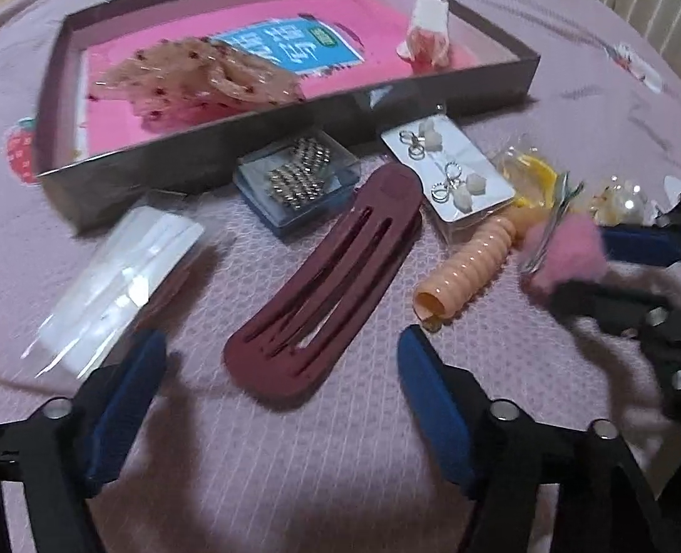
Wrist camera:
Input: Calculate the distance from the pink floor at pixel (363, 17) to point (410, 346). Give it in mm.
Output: Roughly 291 millimetres
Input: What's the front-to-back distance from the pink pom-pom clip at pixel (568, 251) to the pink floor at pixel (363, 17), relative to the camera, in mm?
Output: Roughly 140 millimetres
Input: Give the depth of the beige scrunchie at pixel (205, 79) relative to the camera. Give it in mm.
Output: Roughly 141 millimetres
